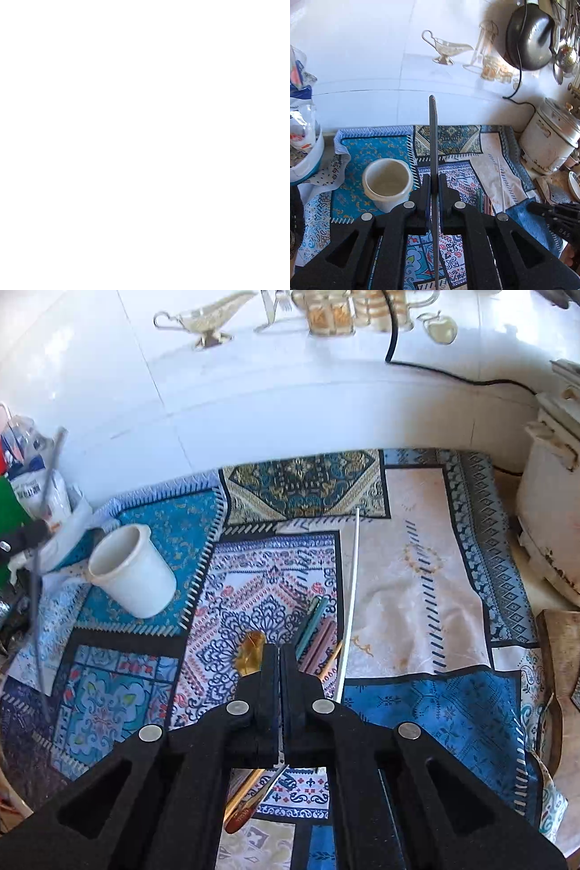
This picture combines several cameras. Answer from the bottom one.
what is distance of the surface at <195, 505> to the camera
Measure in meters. 0.437 m
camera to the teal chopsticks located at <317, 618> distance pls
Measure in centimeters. 27.7 cm
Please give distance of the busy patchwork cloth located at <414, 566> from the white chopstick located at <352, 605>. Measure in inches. 3.7 in
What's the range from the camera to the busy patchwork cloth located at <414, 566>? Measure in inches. 11.9 in
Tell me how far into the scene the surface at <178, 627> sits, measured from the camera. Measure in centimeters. 30.8 cm
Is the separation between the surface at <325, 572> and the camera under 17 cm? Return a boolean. false
